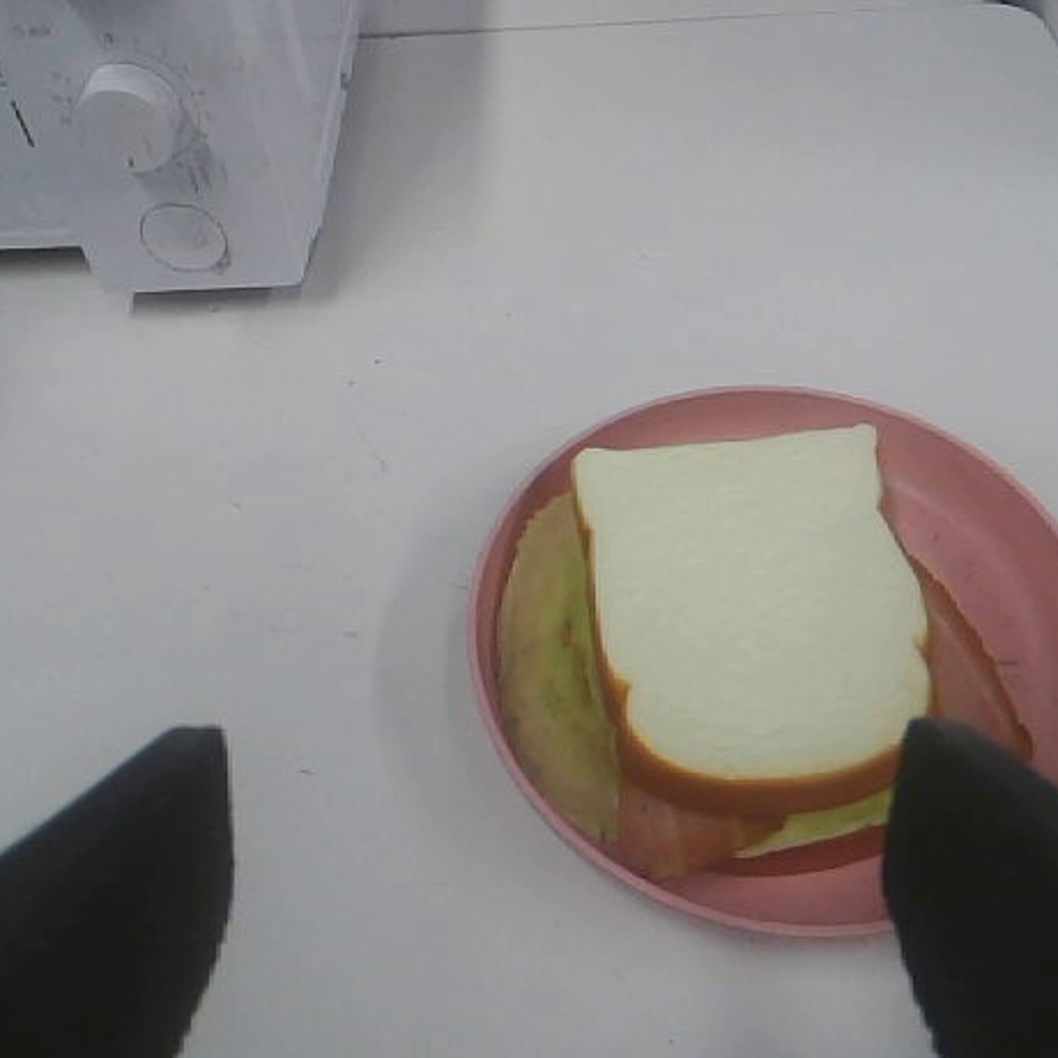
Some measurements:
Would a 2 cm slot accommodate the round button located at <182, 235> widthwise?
no
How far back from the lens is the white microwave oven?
44.1 cm
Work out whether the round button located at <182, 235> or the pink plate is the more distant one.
the round button
